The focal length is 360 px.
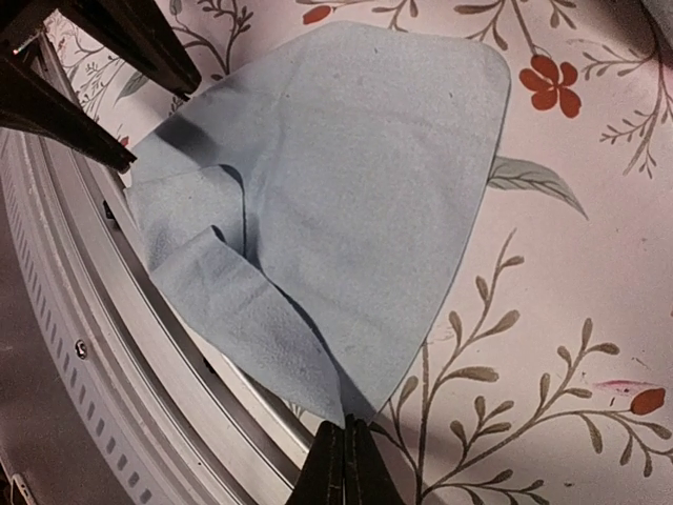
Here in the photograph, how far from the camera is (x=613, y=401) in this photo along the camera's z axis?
0.221 ft

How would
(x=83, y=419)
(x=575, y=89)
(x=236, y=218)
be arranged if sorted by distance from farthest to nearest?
1. (x=83, y=419)
2. (x=236, y=218)
3. (x=575, y=89)

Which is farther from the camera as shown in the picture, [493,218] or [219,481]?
[219,481]

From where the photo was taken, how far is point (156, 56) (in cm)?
8.6

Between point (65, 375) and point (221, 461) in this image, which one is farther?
point (65, 375)

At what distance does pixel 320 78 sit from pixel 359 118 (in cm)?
2.0

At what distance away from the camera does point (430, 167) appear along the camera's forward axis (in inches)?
3.49

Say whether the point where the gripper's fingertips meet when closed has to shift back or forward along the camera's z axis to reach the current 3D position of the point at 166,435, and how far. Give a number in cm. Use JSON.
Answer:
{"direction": "forward", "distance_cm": 3.2}

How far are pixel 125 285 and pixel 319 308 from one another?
0.095 meters

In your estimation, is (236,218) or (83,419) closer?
(236,218)

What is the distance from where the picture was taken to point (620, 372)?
0.067 meters

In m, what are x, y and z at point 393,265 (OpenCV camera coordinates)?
(0.014, 0.004, 0.092)

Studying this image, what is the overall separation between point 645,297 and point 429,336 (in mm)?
58

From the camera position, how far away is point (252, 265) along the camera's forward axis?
10.5 centimetres

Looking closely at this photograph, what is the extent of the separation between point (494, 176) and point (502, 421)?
63 millimetres

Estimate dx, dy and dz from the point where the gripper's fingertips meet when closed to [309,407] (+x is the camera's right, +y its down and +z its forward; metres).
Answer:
(-0.009, -0.008, 0.000)

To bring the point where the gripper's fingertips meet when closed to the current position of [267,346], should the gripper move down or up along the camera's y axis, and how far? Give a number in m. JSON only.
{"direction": "up", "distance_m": 0.025}

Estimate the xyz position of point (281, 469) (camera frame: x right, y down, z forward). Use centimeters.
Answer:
(-1.9, 7.4, 10.4)

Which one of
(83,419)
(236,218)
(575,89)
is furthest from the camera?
(83,419)

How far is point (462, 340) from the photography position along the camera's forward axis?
3.33 inches

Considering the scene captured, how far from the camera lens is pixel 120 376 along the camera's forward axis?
0.136 meters

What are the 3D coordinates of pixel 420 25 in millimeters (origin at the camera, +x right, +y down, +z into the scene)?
(24, -66, 90)

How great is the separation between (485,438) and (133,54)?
158 millimetres

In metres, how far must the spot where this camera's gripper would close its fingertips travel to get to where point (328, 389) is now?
0.015

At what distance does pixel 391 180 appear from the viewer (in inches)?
3.65

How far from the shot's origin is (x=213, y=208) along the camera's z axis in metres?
0.112

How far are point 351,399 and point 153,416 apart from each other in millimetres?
95
